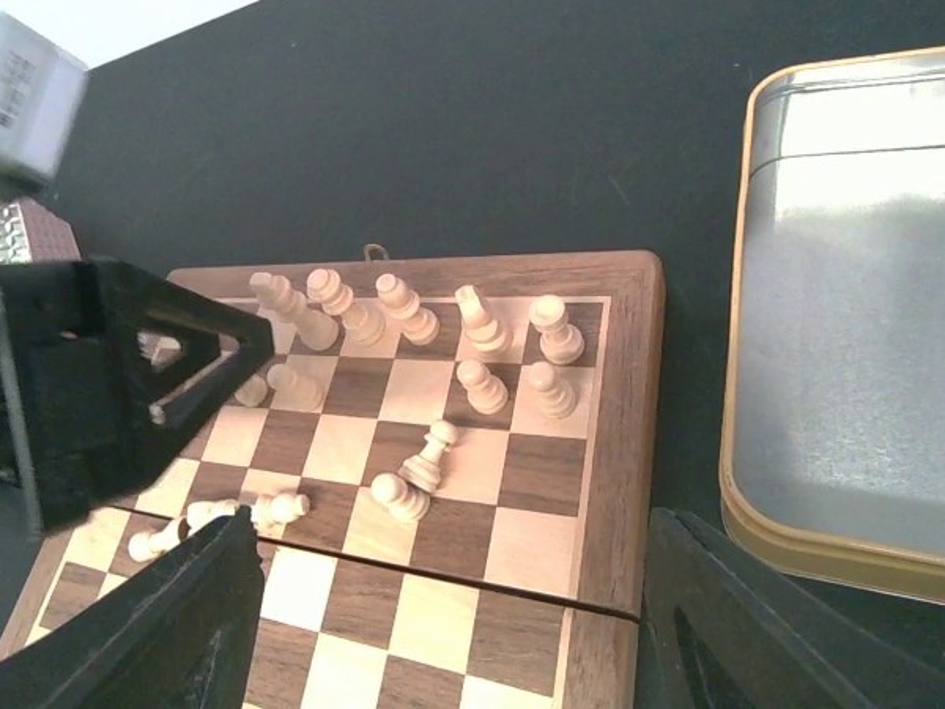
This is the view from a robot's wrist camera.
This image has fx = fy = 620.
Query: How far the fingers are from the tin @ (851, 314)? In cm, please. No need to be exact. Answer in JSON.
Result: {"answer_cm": 22}
